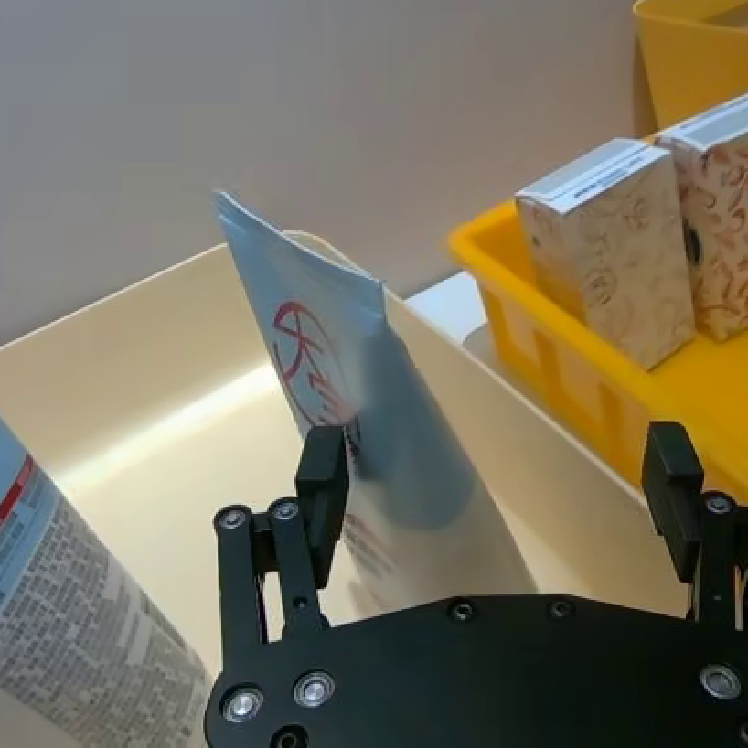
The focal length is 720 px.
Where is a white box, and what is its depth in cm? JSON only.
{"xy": [602, 218], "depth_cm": 29.2}
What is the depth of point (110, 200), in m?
0.352
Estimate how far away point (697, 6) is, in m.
0.468
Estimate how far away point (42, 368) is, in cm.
35.7
